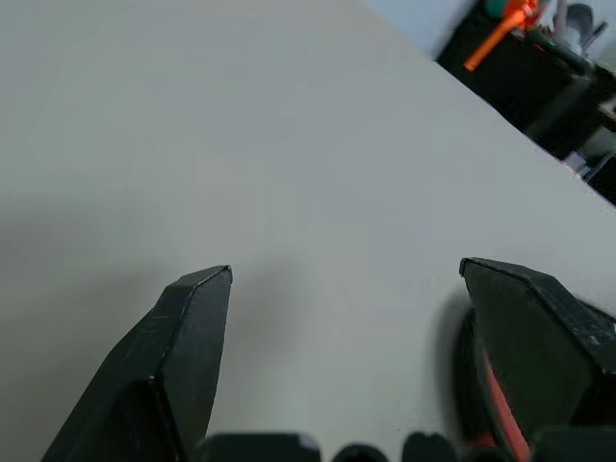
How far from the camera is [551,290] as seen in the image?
7.3cm

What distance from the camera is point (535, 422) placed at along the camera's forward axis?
0.070 m

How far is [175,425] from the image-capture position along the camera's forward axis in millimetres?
62

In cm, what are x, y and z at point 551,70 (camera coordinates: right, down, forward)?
(56.4, -37.7, 86.8)

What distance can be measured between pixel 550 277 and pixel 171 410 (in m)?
0.076

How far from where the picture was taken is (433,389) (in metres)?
0.177

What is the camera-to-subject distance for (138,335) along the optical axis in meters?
0.065

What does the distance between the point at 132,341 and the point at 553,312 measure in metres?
0.075

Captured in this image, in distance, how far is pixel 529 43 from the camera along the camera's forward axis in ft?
2.929

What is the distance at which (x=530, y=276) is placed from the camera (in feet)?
0.252

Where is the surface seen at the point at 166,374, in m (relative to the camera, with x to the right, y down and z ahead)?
(-0.023, 0.023, 0.060)

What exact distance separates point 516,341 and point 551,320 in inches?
0.50

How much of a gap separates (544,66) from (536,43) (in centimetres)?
6.0

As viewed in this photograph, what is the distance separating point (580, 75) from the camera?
0.861m

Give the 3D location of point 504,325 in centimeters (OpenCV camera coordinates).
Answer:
(4.3, 2.1, 8.3)

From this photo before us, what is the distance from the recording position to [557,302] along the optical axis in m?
0.070
